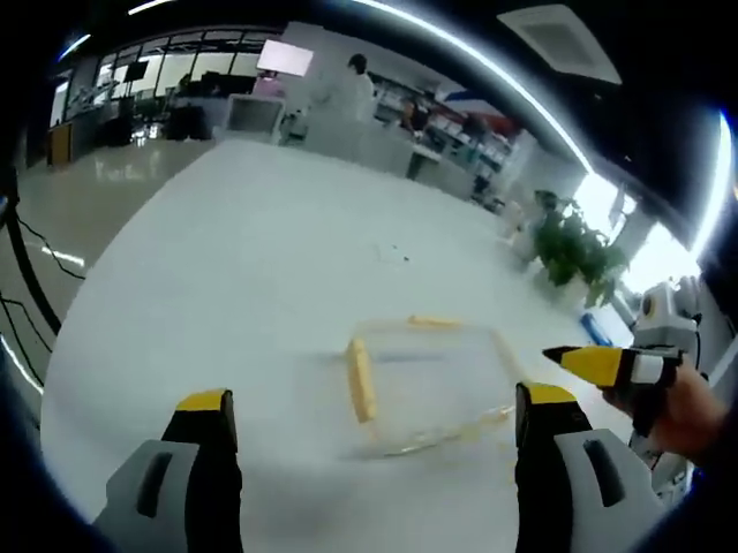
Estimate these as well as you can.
The 3D distance between the potted plant seen at x=571, y=248 and the point at x=532, y=370 comes to 434 mm.
In camera coordinates, the point at x=364, y=459 has a depth of 170 mm.
When the potted plant seen at x=571, y=248 and the white table seen at x=254, y=254 are compared by distance to the camera, the closer is the white table.
The vector from the point at x=476, y=324 to the point at x=326, y=292 has a length of 246 mm.
